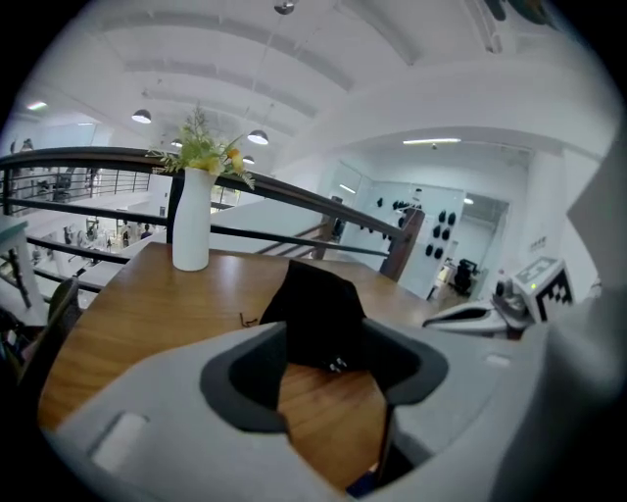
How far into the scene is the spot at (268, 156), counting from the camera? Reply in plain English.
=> The camera sees the spot at (268, 156) at a depth of 4.44 metres.
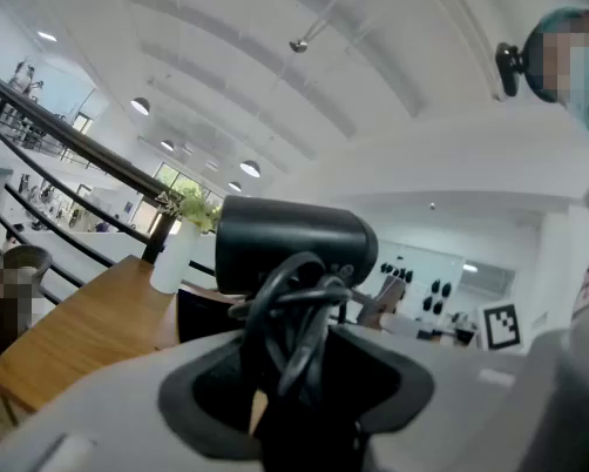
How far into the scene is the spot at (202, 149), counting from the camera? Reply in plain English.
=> The camera sees the spot at (202, 149) at a depth of 4.78 metres.
